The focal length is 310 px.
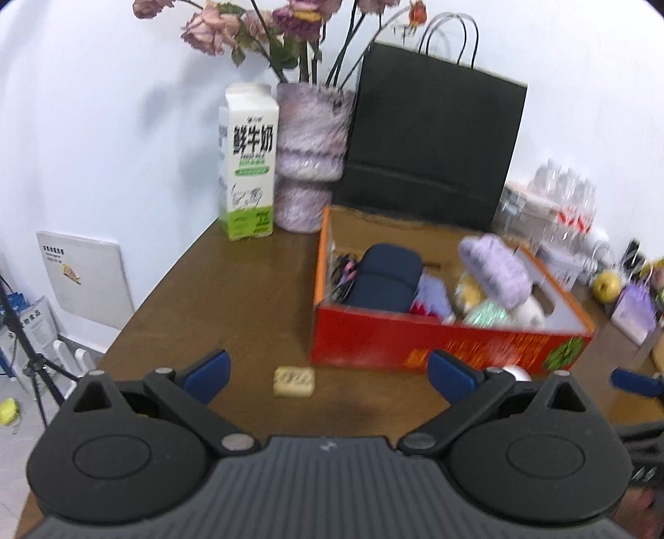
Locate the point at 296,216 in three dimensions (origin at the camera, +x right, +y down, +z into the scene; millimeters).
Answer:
(-53, -96, 490)

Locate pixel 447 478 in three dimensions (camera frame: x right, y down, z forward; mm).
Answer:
(23, 39, 47)

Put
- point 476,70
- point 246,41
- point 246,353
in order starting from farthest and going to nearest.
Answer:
1. point 476,70
2. point 246,41
3. point 246,353

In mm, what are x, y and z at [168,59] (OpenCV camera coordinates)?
(-324, -436, 444)

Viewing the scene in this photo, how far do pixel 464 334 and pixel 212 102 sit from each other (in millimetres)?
572

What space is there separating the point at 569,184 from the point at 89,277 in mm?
1284

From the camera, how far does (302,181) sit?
46.0cm

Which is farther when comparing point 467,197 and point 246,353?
point 467,197

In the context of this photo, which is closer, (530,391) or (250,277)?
(530,391)

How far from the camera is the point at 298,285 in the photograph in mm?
381

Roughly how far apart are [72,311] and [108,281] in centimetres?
32.9

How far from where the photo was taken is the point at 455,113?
1.272ft

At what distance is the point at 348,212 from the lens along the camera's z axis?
430 millimetres

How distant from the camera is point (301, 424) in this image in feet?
0.732

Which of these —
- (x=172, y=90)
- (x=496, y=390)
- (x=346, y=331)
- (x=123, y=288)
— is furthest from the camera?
(x=123, y=288)

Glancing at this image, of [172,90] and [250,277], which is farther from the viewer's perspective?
[172,90]

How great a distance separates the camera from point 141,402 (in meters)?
0.079

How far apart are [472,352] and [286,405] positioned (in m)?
0.173

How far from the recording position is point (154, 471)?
4.4cm

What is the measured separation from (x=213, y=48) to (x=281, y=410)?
0.388 metres

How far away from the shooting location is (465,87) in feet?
1.196

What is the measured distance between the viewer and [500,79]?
34.0 centimetres

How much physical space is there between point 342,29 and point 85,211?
0.760 metres
